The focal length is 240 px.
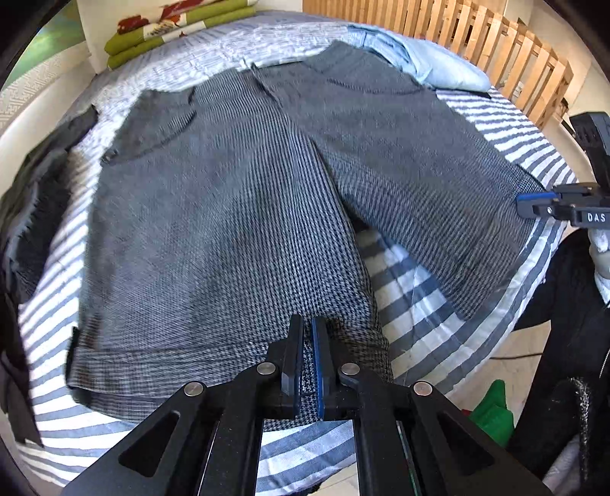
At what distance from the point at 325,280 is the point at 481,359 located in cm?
12.7

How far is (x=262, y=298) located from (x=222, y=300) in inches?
1.01

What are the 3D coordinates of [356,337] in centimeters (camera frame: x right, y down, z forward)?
(2.7, 4.2, 12.0)

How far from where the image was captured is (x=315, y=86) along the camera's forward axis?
0.24 m

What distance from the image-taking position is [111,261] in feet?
0.50

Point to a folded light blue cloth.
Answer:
(450, 72)

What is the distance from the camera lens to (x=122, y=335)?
0.398 feet

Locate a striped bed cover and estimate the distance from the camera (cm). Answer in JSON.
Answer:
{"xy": [412, 298], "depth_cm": 13.9}

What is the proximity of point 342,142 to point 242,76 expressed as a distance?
236mm

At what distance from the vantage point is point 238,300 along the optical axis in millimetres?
135

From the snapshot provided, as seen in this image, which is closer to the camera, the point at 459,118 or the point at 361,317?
the point at 361,317

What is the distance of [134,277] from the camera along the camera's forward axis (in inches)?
5.74

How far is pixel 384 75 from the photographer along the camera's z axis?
0.26 m

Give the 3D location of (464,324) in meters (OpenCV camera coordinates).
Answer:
(0.109, 0.044, 0.130)

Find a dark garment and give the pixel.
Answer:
[38,190]

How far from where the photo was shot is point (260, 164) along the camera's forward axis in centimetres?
18.1

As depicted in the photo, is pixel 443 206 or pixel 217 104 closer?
pixel 443 206

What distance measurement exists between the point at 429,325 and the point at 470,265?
5.1 centimetres

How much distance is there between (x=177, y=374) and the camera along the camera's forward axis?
112 mm
